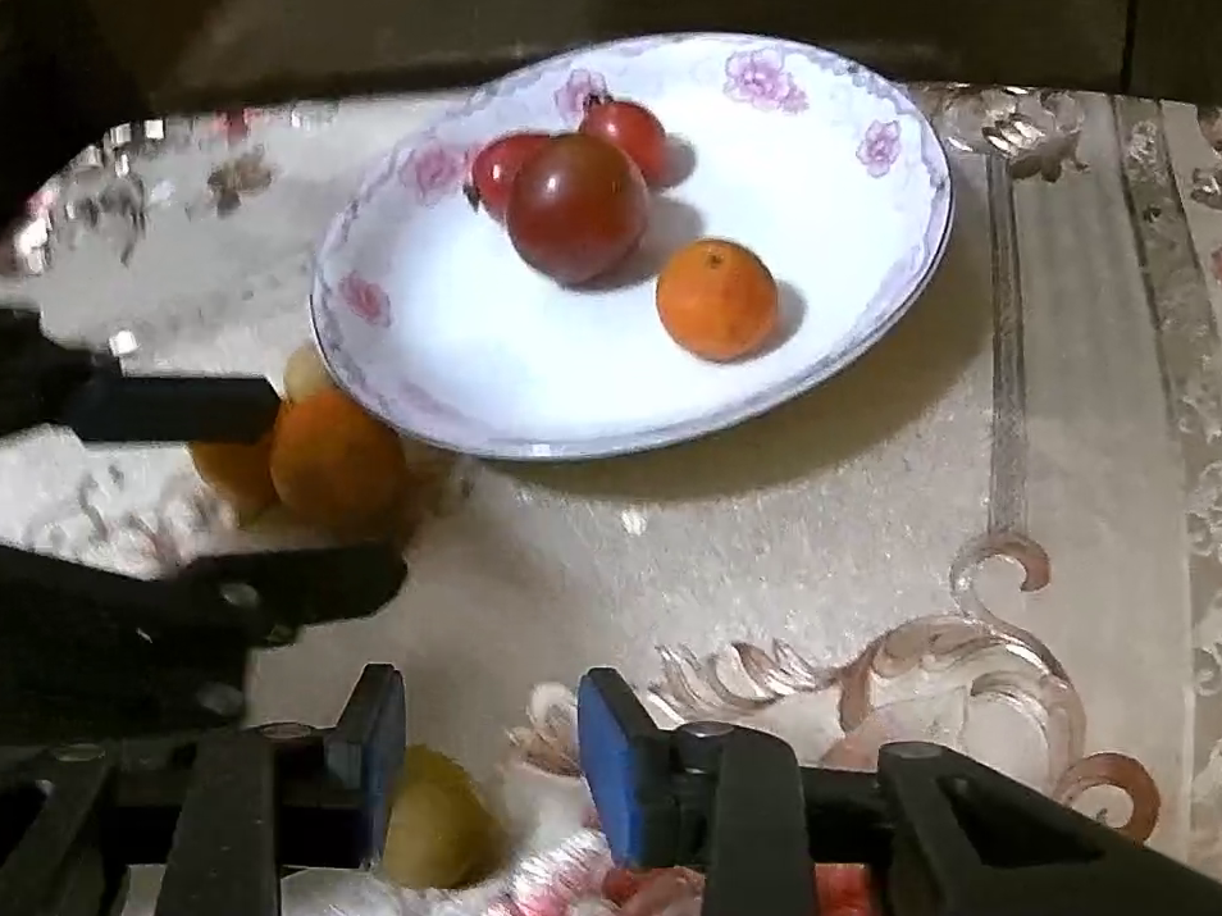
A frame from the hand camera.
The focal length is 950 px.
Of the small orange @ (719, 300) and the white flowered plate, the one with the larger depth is the white flowered plate.
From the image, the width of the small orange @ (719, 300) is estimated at 32 millimetres.
